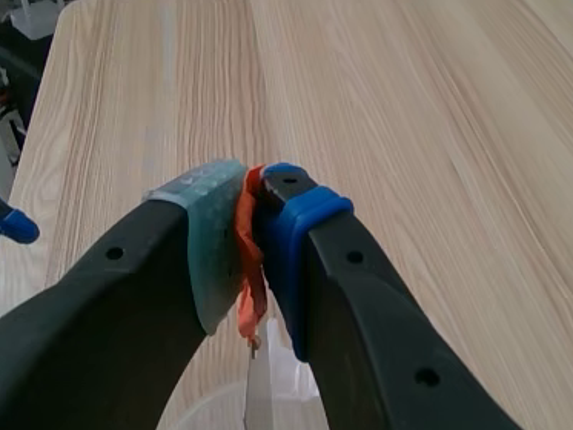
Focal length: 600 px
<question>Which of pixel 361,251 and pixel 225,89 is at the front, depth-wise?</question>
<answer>pixel 361,251</answer>
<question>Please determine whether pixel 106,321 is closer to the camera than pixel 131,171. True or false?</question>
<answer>true</answer>
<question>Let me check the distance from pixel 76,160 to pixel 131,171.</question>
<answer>4.7 cm</answer>
